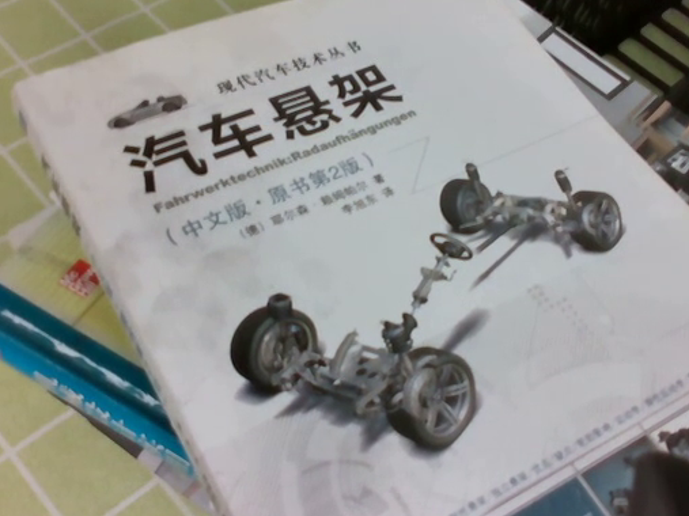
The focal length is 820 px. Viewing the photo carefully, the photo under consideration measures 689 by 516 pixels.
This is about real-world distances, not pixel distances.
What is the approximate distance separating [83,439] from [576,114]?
0.25m

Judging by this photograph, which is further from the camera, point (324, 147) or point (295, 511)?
point (324, 147)

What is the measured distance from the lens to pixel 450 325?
257mm

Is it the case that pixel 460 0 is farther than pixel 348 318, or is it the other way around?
pixel 460 0

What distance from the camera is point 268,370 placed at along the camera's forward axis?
0.799 feet

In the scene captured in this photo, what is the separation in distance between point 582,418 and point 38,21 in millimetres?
406

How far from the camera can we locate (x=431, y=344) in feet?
0.83

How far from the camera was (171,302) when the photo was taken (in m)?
0.26

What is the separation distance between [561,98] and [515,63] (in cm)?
2.5

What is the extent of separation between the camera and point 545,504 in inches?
8.85

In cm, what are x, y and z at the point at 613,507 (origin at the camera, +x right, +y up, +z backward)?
(7.5, -6.9, -22.6)

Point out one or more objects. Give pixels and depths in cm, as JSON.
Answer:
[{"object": "white car-suspension book", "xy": [394, 262], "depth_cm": 26.9}, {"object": "blue-edged book", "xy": [55, 370], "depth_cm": 29.5}]

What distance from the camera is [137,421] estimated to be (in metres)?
0.29

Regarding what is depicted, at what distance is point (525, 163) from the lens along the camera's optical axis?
298mm

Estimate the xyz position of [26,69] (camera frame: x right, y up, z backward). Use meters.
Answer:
(-0.181, 0.107, -0.478)

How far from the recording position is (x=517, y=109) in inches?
12.38

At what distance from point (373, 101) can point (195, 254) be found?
94 millimetres
